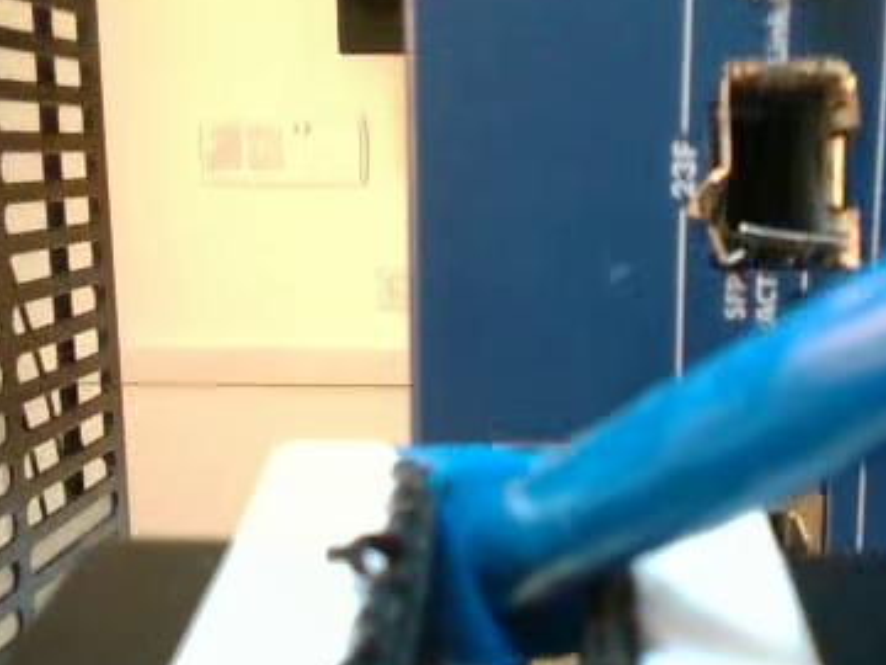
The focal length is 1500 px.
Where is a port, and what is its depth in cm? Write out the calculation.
Location: (774, 210)
Edge pixels: (774, 62), (774, 267)
Span in pixels = 267 − 62 = 205 px
Real span ≈ 1.6 cm
Depth = focal length × real span ÷ span in pixels = 1500 × 1.6 ÷ 205 = 11.7 cm
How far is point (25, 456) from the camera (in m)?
0.46
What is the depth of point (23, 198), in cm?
45.6
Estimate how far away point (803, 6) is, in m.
0.12
